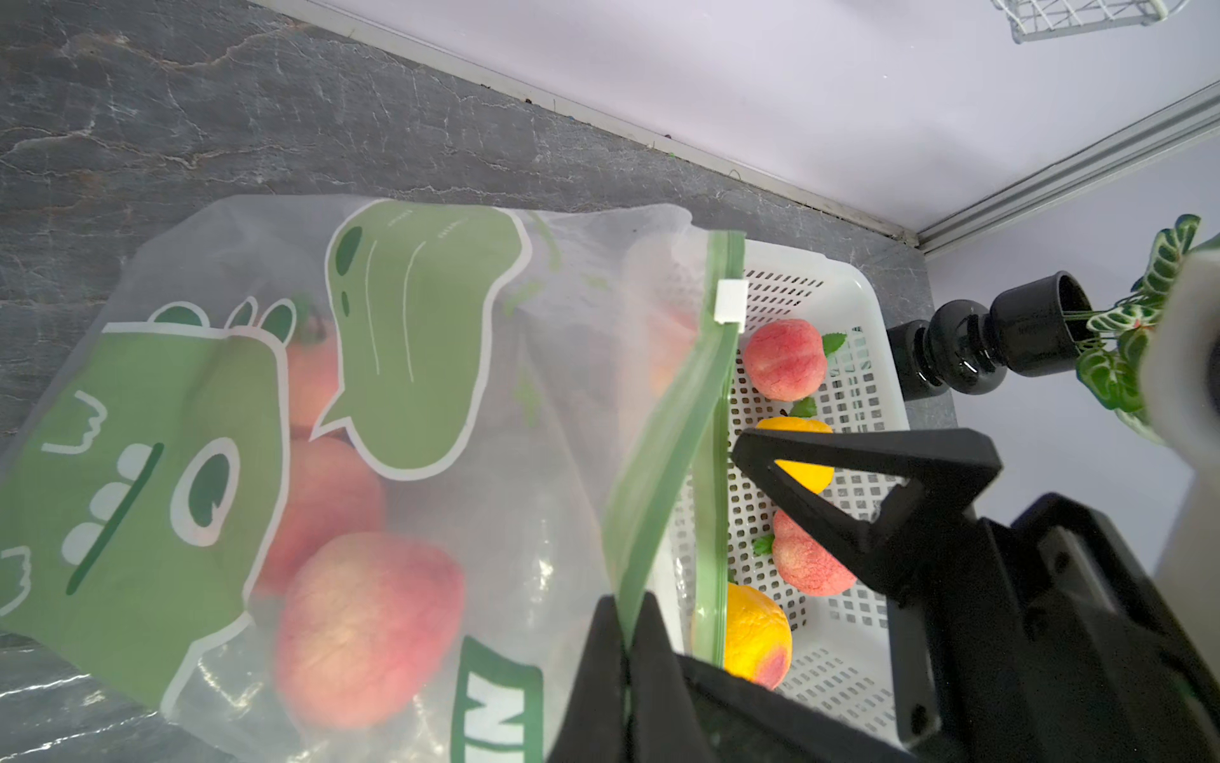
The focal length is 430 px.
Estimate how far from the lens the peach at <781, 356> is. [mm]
The depth is 378 mm.
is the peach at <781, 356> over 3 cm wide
Yes.
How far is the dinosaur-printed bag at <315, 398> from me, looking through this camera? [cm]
I'd estimate 21.6 cm.
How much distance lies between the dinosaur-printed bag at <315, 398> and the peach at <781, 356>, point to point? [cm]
Roughly 34.1 cm in a straight line.
